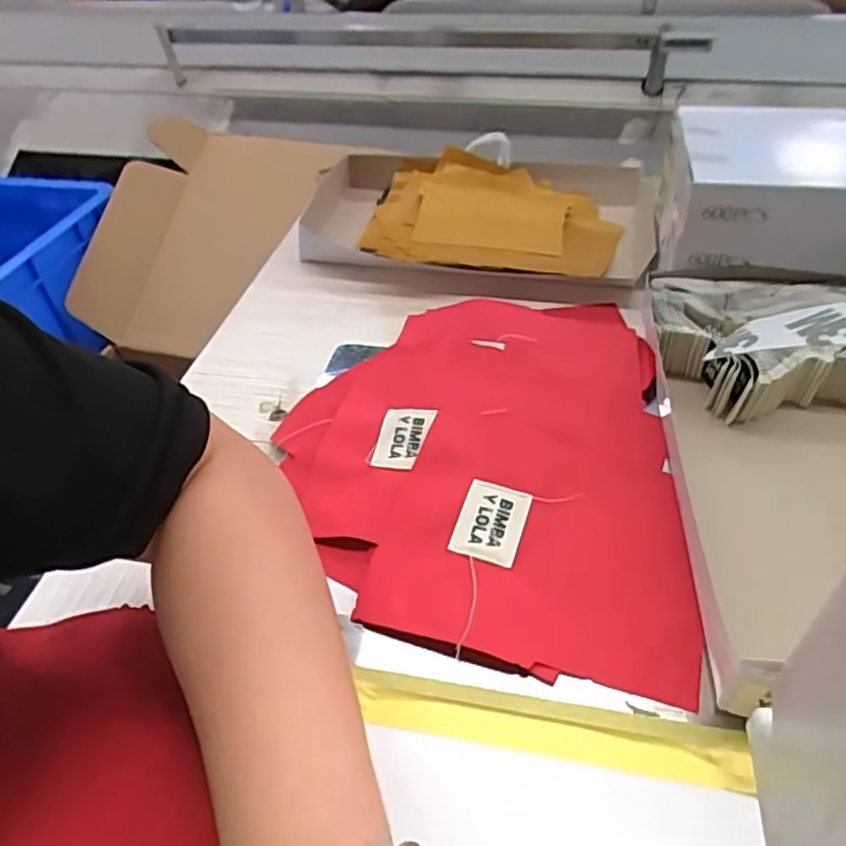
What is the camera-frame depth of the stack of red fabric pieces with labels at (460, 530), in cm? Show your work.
Edge pixels: (292, 487), (674, 487)
True span across the view ≈ 23.8 cm
Span in pixels = 674 − 292 = 382 px
Focal length ≈ 660 px
Depth = focal length × true span / span in pixels = 660 × 23.8 / 382 = 41.1 cm
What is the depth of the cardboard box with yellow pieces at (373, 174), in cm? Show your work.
Edge pixels: (305, 209), (655, 230)
True span across the view ≈ 34.9 cm
Span in pixels = √((655 − 305)² + (230 − 209)²) = 351 px
Depth = focal length × true span / span in pixels = 660 × 34.9 / 351 = 65.6 cm
